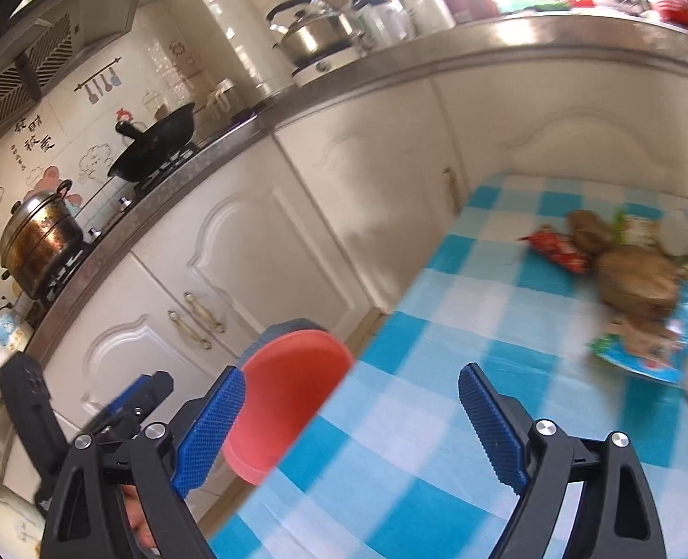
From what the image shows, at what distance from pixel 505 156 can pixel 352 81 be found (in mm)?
255

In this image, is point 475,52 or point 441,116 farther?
point 441,116

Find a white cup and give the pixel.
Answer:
[680, 238]

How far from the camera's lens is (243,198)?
61.7 centimetres

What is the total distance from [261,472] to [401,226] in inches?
20.34

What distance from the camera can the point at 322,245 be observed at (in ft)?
2.605

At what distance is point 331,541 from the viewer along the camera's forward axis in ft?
0.436

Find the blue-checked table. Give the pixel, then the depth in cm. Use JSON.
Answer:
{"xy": [425, 403], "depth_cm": 18.6}

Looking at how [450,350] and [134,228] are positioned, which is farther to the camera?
[134,228]

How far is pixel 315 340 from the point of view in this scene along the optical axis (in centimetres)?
41.6

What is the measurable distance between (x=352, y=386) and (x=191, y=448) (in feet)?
0.560

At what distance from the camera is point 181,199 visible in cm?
52.1

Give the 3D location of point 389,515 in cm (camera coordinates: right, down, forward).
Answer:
(2.7, 14.4, 13.6)

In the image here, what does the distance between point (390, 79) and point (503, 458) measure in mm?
457

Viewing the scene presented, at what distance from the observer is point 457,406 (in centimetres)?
17.3

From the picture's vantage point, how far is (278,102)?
0.506 m

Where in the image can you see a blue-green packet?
(653, 350)

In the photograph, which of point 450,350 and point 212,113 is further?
point 212,113

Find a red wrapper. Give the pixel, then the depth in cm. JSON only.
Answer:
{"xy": [556, 248], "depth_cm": 20.5}

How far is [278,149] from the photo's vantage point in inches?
25.48

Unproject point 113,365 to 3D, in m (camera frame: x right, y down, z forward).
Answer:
(-0.490, 0.175, 0.458)

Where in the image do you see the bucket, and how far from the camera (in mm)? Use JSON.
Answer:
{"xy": [287, 384], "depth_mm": 463}
